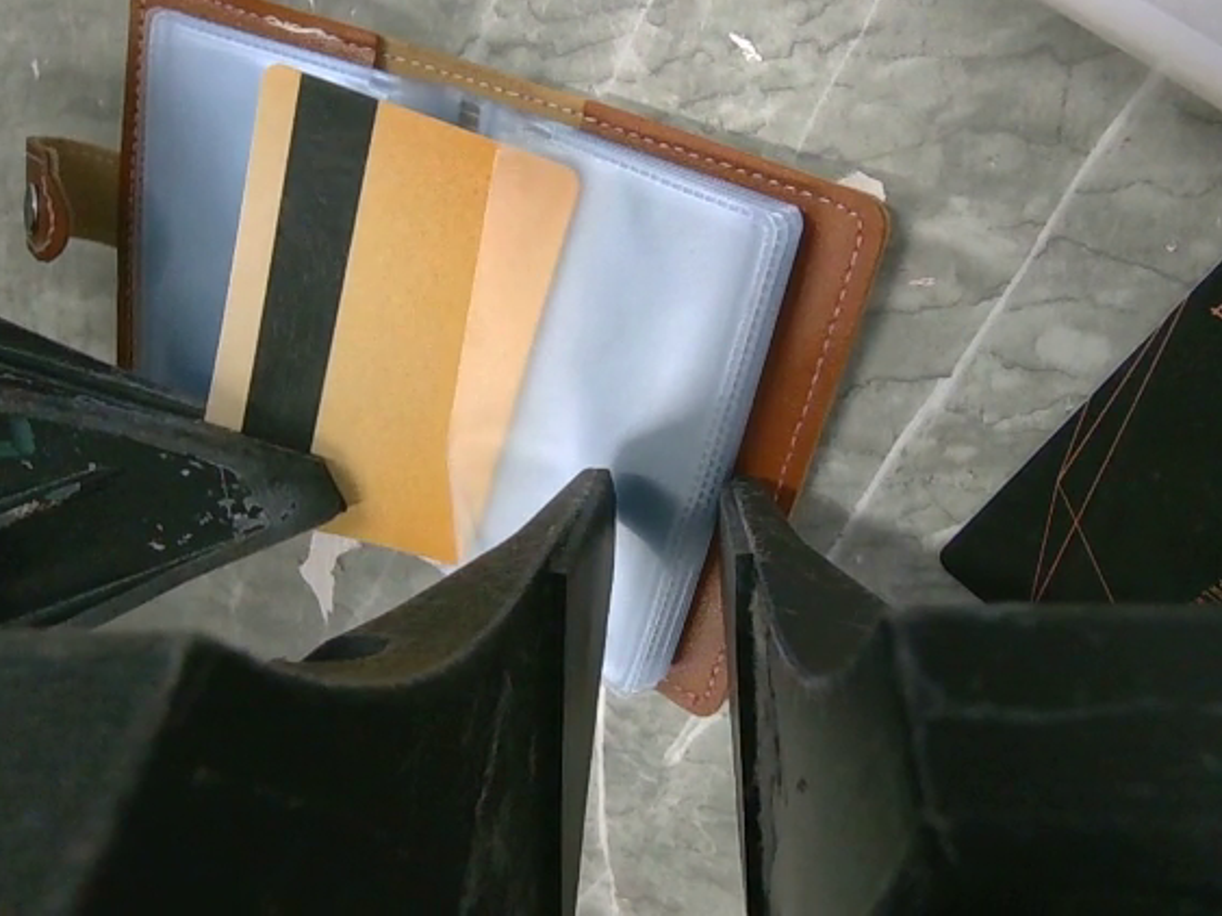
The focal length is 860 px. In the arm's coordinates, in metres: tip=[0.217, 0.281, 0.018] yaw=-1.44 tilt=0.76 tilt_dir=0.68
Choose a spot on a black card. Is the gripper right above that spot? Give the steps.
Black card: pixel (1212, 476)
Where the gripper would land: (682, 485)
Error right in the image ≈ 0.080 m
Error up in the image ≈ 0.011 m
Image right, in the arm's axes = (cos(yaw), sin(yaw)) = (cos(-1.44), sin(-1.44)) = (0.130, -0.991)
Image up, in the arm's axes = (-sin(yaw), cos(yaw)) = (0.991, 0.130)
Move = error right × image right + error up × image up = 0.080 × (0.130, -0.991) + 0.011 × (0.991, 0.130) = (0.021, -0.078) m
Goal = tip + move = (0.217, 0.281) + (0.021, -0.078) = (0.238, 0.203) m
Distance to move = √(0.021² + (-0.078)²) = 0.081 m
Lined up (within 0.02 m)? 0.081 ≥ 0.02, so no
